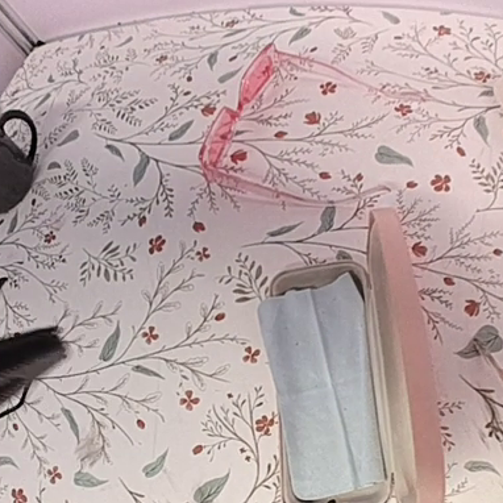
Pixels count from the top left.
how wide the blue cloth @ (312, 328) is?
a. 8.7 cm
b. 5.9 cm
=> b
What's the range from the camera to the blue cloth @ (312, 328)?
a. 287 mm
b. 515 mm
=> a
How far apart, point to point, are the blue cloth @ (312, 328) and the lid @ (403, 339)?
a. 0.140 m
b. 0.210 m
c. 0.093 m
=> c
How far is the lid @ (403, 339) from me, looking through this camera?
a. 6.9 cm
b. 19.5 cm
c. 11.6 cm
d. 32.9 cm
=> b
